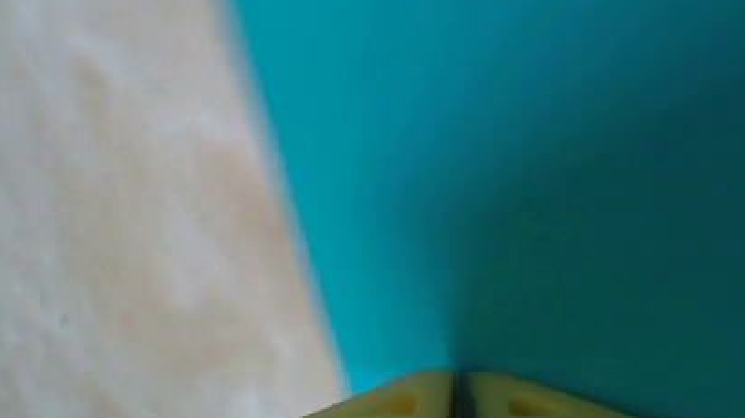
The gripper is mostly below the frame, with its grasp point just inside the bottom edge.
Measured sideways from the fingers, the position of the sheet near <649, 15> is 1.6 cm to the right.
In the end effector frame, the vertical misalignment between the approach axis and the sheet near <649, 15> is 5.4 cm up.
